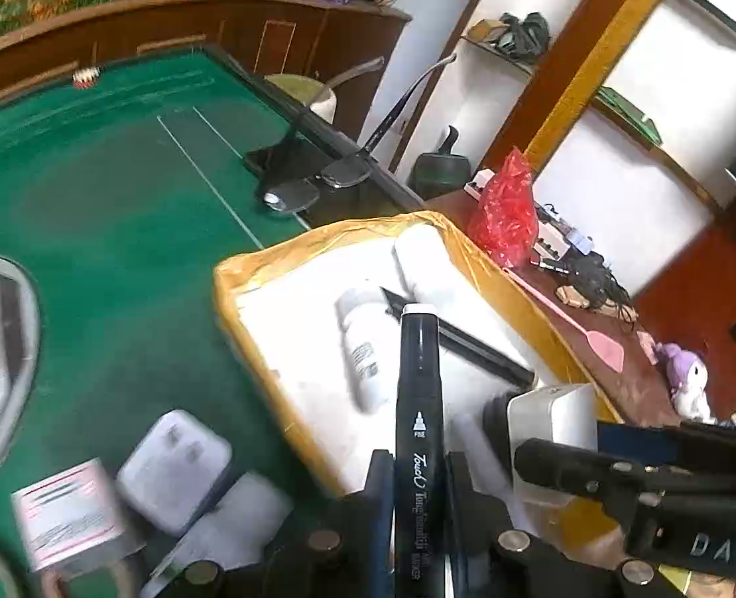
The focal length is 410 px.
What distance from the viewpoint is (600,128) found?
97.8cm

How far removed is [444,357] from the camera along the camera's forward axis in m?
0.269

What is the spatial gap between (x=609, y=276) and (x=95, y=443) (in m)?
1.268

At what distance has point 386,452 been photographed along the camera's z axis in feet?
0.366

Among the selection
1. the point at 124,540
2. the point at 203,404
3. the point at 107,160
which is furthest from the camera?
the point at 107,160

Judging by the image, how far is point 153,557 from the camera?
0.482ft

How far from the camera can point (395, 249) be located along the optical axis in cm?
29.8

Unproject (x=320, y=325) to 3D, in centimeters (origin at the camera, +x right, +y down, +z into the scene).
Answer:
(-3.0, 1.6, 25.4)

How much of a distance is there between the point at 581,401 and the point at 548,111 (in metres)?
1.134

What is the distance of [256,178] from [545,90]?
100.6 cm

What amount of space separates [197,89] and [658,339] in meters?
1.347

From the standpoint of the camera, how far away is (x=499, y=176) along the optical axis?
950 mm

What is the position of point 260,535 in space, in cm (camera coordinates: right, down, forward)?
(-4.9, 9.9, 15.0)

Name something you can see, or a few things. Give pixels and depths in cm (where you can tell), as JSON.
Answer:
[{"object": "white plug adapter", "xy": [174, 469], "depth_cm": 15.7}, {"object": "white foam box", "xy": [264, 316], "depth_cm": 24.6}, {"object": "black marker", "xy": [420, 502], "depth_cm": 9.9}, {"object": "mahjong table", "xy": [111, 183], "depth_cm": 29.3}, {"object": "pink-and-white carton", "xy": [68, 512]}, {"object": "white bottle", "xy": [363, 356], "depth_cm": 22.1}]

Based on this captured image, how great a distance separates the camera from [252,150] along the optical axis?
0.370 meters

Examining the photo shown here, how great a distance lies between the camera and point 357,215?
13.29 inches

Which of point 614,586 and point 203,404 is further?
point 203,404

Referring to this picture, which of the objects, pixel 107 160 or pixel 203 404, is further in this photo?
pixel 107 160
